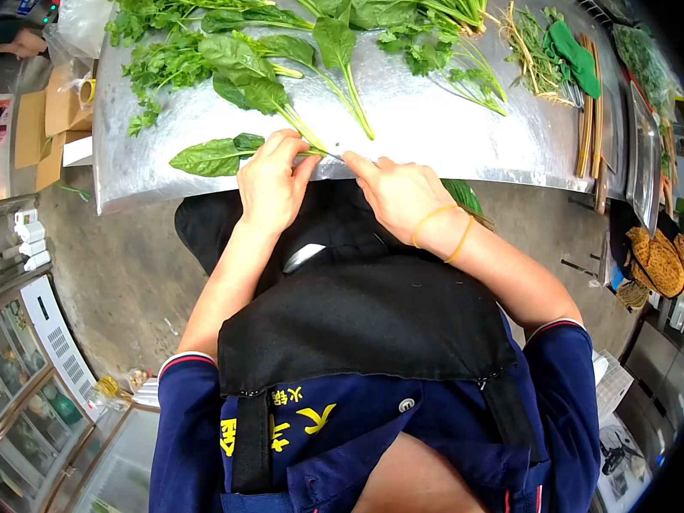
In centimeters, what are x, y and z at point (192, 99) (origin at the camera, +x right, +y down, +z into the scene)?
(-20.7, -22.8, 28.2)

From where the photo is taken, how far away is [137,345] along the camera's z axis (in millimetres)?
1218

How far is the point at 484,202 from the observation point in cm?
106.4

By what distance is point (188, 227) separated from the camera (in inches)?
19.59

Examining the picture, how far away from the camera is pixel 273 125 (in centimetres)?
30.0

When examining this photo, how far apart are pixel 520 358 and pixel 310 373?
16.4cm

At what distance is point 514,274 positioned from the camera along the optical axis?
9.04 inches

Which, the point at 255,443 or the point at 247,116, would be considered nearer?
the point at 255,443

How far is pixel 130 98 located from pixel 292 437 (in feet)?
1.642

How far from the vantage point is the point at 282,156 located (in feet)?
0.843

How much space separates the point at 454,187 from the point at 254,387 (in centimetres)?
91.1

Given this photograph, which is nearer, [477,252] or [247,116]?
[477,252]

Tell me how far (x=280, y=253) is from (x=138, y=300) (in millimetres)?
1345

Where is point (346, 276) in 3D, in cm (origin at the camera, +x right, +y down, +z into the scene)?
(0.4, 1.7, 23.1)

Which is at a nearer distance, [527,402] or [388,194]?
[527,402]

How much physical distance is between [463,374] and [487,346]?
0.036 meters

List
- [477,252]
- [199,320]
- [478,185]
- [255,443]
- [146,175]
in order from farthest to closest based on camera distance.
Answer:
[478,185], [146,175], [199,320], [477,252], [255,443]

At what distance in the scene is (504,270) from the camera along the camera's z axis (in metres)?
0.231

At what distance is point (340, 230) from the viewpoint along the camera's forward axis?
15.03 inches

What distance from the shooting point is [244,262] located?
0.276 metres

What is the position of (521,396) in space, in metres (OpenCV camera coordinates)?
(0.129, 0.096, 0.133)

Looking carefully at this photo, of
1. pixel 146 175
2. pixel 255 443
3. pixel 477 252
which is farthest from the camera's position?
pixel 146 175

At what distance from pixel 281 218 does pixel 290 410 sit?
0.196m
